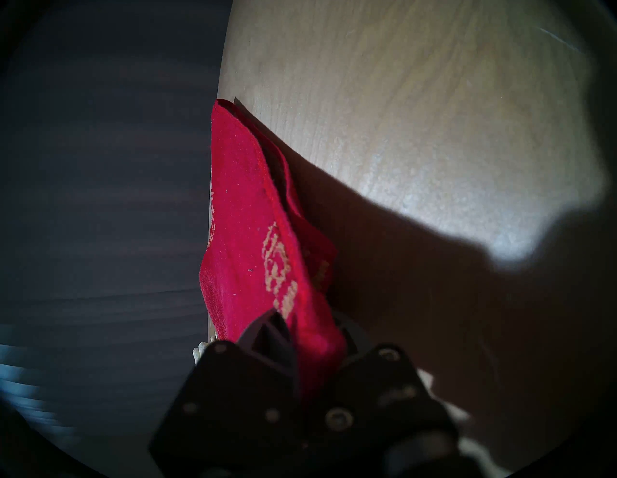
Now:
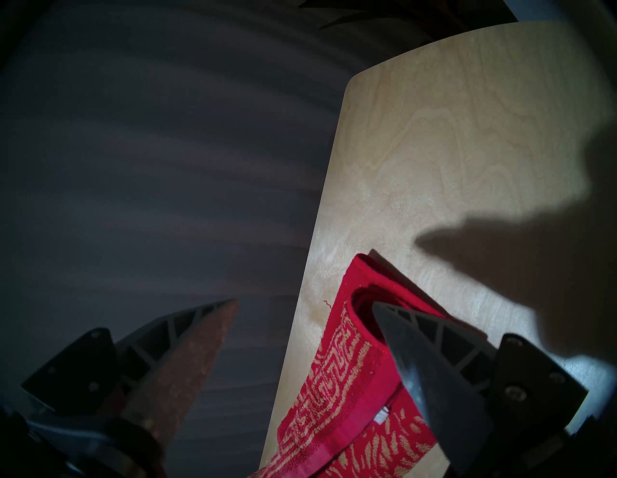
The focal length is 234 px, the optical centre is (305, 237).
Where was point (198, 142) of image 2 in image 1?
[149, 59]
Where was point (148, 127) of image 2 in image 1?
[106, 53]
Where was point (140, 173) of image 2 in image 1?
[101, 94]
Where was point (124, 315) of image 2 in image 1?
[101, 222]
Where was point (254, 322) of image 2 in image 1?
hidden
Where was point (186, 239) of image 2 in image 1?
[146, 149]
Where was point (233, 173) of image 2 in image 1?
[182, 84]
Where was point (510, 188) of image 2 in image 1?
[264, 36]
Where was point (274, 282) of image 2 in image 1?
hidden
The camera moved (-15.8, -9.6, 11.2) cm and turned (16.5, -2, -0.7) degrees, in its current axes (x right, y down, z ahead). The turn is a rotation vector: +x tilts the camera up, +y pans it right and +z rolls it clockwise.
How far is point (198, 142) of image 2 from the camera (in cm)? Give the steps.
Match in image 1: (149, 59)
Lens distortion: too large to triangulate
Estimated depth ~ 68.0 cm
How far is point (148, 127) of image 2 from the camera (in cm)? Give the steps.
Match in image 1: (106, 53)
Lens distortion: too large to triangulate
Estimated depth ~ 60.7 cm
